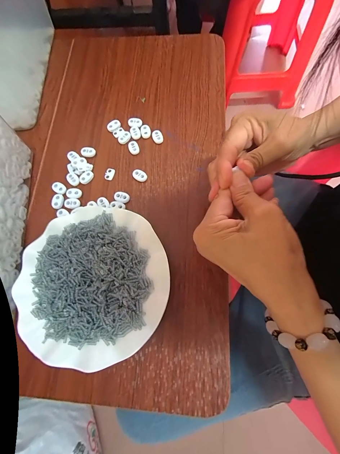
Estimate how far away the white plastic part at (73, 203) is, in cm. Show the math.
Edge pixels: (64, 203), (80, 203)
Actual size ≈ 2.4 cm
Size in the image = 80 − 64 = 16 px
Focal length ≈ 210 px
Depth = focal length × actual size ÷ size in the image = 210 × 2.4 ÷ 16 = 31.5 cm
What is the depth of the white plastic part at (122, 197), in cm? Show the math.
Edge pixels: (114, 194), (129, 199)
Actual size ≈ 2.4 cm
Size in the image = √((129 − 114)² + (199 − 194)²) = 16 px
Depth = focal length × actual size ÷ size in the image = 210 × 2.4 ÷ 16 = 31.5 cm
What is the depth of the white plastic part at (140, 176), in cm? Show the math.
Edge pixels: (132, 176), (147, 176)
Actual size ≈ 2.3 cm
Size in the image = 147 − 132 = 15 px
Depth = focal length × actual size ÷ size in the image = 210 × 2.3 ÷ 15 = 32.2 cm
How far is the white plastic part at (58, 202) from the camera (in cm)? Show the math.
Edge pixels: (57, 194), (57, 209)
Actual size ≈ 2.3 cm
Size in the image = 209 − 194 = 15 px
Depth = focal length × actual size ÷ size in the image = 210 × 2.3 ÷ 15 = 32.2 cm
